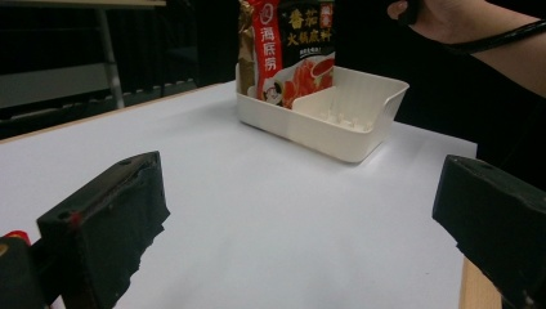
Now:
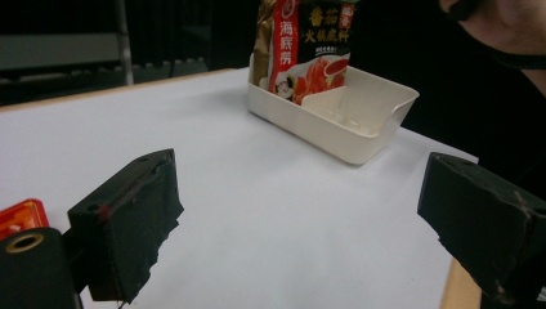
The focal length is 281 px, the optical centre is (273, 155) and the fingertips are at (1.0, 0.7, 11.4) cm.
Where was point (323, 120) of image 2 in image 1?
[316, 121]
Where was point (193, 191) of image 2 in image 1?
[187, 204]
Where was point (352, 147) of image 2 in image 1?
[348, 145]
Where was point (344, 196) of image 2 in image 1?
[345, 195]
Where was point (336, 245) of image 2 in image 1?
[343, 247]
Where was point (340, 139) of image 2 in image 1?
[335, 138]
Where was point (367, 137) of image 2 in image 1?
[362, 132]
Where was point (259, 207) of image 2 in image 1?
[257, 215]
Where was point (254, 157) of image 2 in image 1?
[249, 166]
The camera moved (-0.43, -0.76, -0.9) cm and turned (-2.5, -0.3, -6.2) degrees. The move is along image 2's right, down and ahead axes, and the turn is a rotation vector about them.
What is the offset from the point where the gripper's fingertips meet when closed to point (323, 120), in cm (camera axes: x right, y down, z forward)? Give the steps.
In image 1: (316, 121)
Lens distortion: small
Without the rotation = (316, 121) rotated by (2.5, 0.3, 6.2) degrees = (322, 113)
Parallax in y = 113 - 120 = -7 px, too small to triangulate
Estimated depth ≈ 36.9 cm
Right of the camera = (x - centre x) · depth / focal length = (323 - 273) · 36.9 / 281 = 6.6 cm
Down from the camera = (y - centre y) · depth / focal length = (120 - 155) · 36.9 / 281 = -4.6 cm
From the fingertips = (right, down, depth) - fingertips = (6.6, -4.6, 36.9) - (1.0, 0.7, 11.4) = (5.6, -5.3, 25.5) cm
Would closing now pinch that exact spot? no
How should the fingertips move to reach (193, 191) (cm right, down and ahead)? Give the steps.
In image 1: (187, 204)
Lens distortion: small
Without the rotation = (187, 204) rotated by (2.5, 0.3, 6.2) degrees = (185, 182)
Parallax in y = 182 - 191 = -9 px, too small to triangulate
Estimated depth ≈ 28.9 cm
Right of the camera = (x - centre x) · depth / focal length = (193 - 273) · 28.9 / 281 = -8.2 cm
Down from the camera = (y - centre y) · depth / focal length = (191 - 155) · 28.9 / 281 = 3.7 cm
From the fingertips = (right, down, depth) - fingertips = (-8.2, 3.7, 28.9) - (1.0, 0.7, 11.4) = (-9.2, 3.0, 17.5) cm
Would closing now pinch that exact spot? no
